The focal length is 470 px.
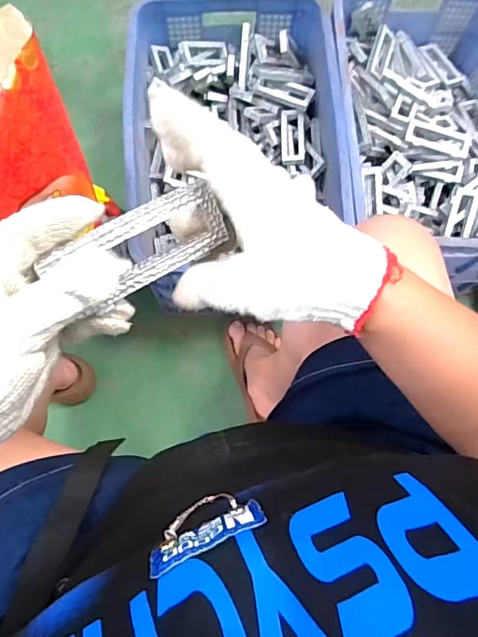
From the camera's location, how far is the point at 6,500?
0.42 m

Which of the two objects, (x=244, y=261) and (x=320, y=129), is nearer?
(x=244, y=261)

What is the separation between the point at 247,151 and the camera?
10.40 inches

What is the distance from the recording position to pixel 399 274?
255 mm

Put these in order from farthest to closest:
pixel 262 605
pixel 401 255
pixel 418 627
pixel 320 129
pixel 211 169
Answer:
pixel 320 129 → pixel 401 255 → pixel 211 169 → pixel 262 605 → pixel 418 627

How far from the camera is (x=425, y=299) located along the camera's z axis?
26.2 cm

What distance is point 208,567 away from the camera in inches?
7.28

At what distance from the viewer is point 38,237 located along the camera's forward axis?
0.849 feet

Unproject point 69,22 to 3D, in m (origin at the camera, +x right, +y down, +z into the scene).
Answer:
(-0.438, -0.763, 1.205)

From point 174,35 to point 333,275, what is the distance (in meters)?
0.82

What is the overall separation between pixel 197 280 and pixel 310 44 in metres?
0.81

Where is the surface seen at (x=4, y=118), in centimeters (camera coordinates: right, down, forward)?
(-24.0, -20.5, 48.0)

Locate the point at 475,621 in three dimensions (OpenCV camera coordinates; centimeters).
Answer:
(7.4, 9.5, 14.6)

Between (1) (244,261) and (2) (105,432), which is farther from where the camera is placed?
(2) (105,432)

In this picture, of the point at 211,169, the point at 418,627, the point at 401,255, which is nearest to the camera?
the point at 418,627

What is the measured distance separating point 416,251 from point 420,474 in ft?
1.20

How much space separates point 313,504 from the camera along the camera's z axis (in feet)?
0.66

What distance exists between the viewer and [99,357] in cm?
93.5

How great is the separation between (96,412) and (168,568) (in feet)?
2.53

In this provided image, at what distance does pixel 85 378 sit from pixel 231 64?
66.6cm

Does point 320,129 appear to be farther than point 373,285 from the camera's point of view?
Yes

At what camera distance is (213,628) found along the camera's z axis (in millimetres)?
169

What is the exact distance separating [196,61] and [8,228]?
2.432 feet
